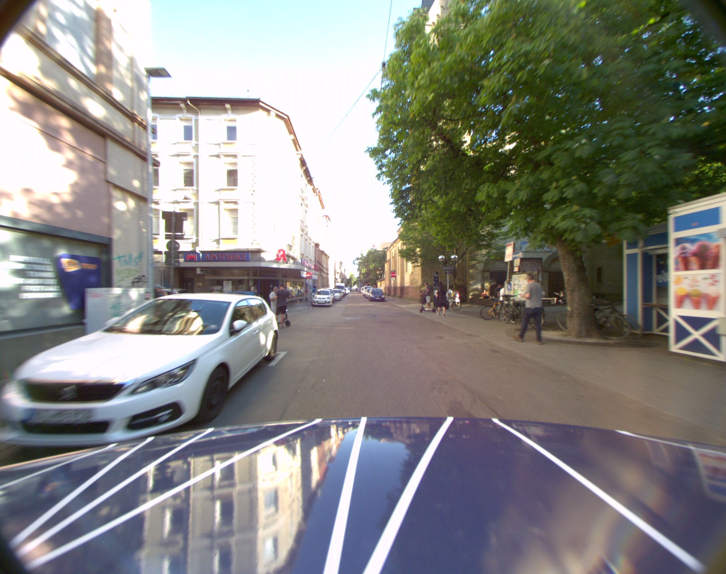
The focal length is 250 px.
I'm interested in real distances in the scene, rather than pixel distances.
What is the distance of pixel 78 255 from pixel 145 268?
4.09 ft

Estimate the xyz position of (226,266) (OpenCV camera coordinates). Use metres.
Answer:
(-9.27, -1.54, 17.10)

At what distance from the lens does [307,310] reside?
18.8 meters

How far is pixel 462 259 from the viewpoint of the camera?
2418 cm

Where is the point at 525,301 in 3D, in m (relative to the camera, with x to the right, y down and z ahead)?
(4.24, 0.29, 6.73)

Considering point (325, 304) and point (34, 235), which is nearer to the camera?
point (34, 235)

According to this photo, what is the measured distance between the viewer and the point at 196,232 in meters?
18.4

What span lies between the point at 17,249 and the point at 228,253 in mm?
14948

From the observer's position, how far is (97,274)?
18.6ft

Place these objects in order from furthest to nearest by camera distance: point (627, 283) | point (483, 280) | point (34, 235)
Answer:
point (483, 280), point (627, 283), point (34, 235)

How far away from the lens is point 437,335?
9.03 m

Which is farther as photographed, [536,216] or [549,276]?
[549,276]

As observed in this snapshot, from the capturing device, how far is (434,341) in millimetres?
8041

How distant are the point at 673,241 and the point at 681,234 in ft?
0.53

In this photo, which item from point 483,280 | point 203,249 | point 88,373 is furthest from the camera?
point 483,280

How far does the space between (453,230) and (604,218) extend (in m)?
6.21

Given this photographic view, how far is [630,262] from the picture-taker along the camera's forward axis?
7.45m

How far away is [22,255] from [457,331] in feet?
36.0

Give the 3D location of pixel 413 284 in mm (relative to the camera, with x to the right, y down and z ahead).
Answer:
(5244, -622, 27113)

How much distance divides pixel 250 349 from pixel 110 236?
4.89 metres

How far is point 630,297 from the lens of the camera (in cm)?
748

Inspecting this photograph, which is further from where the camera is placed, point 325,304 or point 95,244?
point 325,304

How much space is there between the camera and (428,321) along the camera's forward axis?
1268 cm
